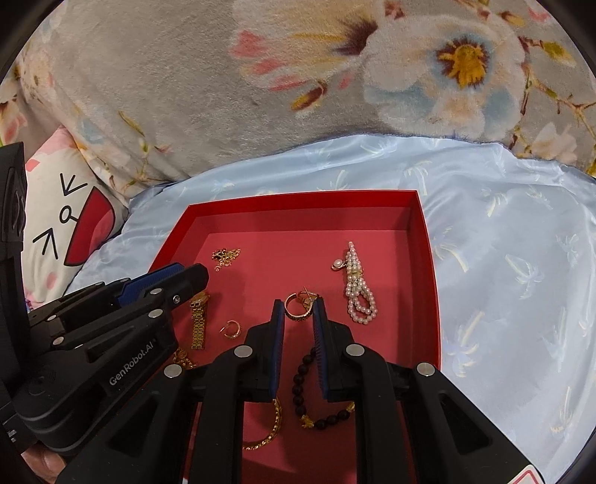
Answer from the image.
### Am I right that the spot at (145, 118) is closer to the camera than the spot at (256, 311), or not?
no

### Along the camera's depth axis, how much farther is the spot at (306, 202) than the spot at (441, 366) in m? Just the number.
0.081

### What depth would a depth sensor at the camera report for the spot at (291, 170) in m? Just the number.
0.287

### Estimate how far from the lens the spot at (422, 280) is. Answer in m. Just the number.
0.147

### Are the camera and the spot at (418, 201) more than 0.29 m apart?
no

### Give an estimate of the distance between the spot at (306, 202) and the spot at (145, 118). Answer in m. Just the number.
0.304

